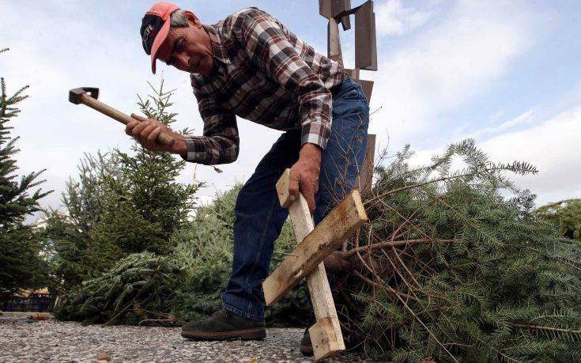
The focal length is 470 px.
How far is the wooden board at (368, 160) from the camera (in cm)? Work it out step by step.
Edge pixels: (374, 134), (362, 192)
True size ≈ 37.4 cm
Size in pixels = √((374 − 362)² + (192 − 134)²) = 59 px
Depth = focal length × true size / size in pixels = 470 × 37.4 / 59 = 297.9 cm
